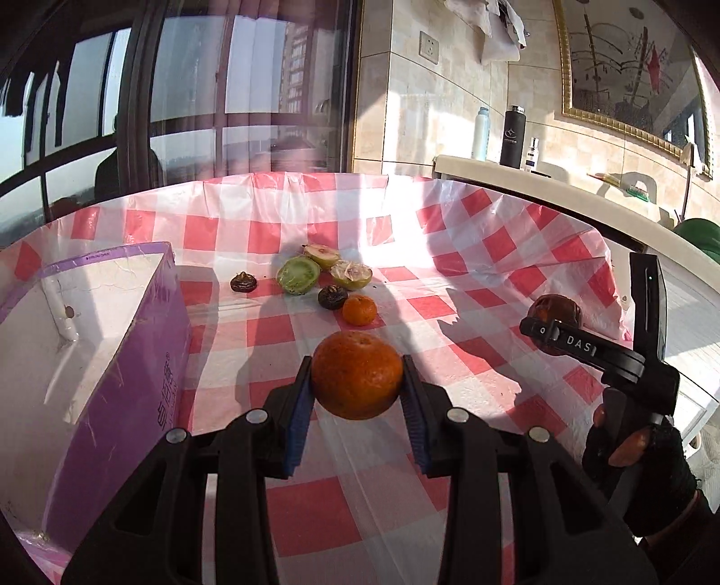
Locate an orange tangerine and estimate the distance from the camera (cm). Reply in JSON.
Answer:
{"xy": [357, 375], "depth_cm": 9.7}

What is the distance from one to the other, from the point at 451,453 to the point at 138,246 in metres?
0.341

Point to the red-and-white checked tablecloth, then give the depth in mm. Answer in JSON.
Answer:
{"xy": [450, 369], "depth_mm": 284}

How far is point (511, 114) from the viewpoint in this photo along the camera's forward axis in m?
0.571

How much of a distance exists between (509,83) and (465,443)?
1.453 meters

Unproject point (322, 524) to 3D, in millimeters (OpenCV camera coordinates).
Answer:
(-24, 153, 139)

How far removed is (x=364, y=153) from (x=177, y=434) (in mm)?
716

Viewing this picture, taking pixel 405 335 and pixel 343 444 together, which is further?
pixel 405 335

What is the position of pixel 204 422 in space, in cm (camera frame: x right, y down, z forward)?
(-13.6, 11.1, 19.9)

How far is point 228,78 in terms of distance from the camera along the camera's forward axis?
1.481 ft

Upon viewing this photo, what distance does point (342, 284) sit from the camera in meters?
0.399

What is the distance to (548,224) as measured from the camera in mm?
391

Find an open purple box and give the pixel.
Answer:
(90, 360)

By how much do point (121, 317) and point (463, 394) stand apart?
0.416 metres

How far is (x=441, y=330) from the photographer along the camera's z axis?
0.344 m

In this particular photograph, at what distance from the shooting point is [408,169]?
68.9 centimetres

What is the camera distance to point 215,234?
0.400 meters

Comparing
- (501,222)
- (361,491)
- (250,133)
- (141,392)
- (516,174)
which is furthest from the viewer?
(250,133)

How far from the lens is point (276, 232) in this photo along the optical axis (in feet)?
1.453

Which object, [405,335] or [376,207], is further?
[376,207]

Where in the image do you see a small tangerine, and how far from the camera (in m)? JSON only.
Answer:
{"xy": [359, 309], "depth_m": 0.329}
